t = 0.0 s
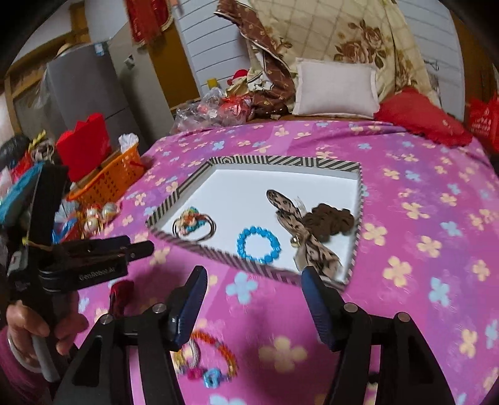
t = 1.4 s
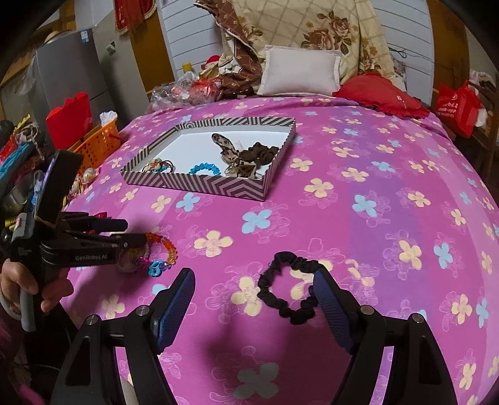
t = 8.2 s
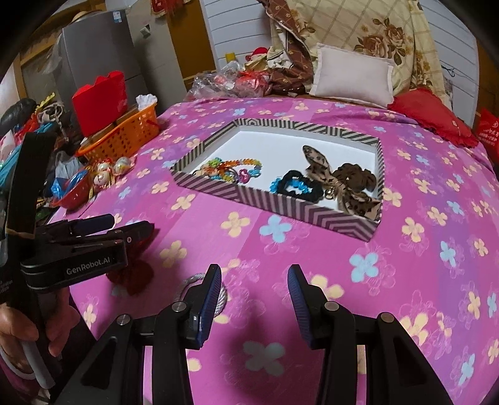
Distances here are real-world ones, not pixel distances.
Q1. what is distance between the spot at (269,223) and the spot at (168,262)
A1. 14 cm

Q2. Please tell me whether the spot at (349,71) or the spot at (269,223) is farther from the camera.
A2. the spot at (349,71)

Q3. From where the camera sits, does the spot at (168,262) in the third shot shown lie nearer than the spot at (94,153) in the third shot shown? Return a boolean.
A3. true

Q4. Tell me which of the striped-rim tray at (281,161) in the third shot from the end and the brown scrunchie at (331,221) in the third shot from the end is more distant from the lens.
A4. the striped-rim tray

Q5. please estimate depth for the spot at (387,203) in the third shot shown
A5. 23 cm

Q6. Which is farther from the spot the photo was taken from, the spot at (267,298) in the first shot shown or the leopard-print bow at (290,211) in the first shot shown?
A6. the leopard-print bow at (290,211) in the first shot shown

